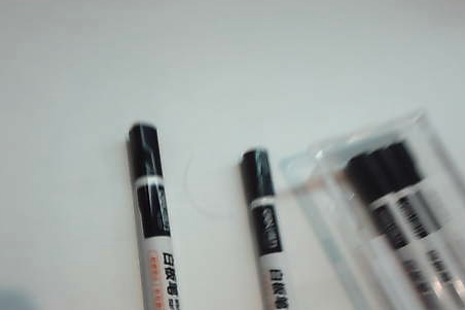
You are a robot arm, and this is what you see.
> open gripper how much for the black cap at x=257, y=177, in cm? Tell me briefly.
Side to side, the width of the black cap at x=257, y=177 is about 1.5 centimeters.
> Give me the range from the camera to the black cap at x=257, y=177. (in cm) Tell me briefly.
The distance between the lens and the black cap at x=257, y=177 is 26.5 centimeters.
